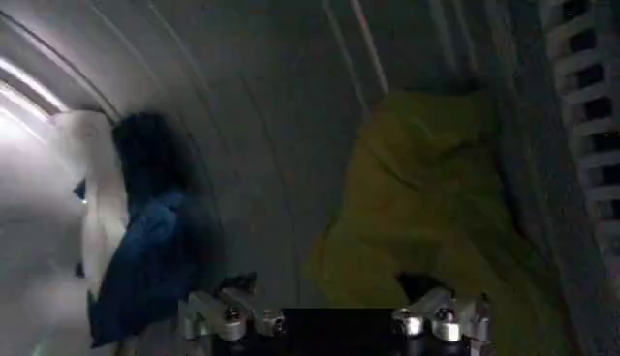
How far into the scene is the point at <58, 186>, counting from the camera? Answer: About 40.7 cm.
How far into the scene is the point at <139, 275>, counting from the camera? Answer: About 35.8 cm.
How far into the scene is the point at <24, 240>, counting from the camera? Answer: About 39.6 cm.
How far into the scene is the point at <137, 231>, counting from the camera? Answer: About 35.4 cm.
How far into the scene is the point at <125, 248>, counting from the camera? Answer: About 35.1 cm.
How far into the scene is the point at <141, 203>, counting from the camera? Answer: About 35.7 cm.
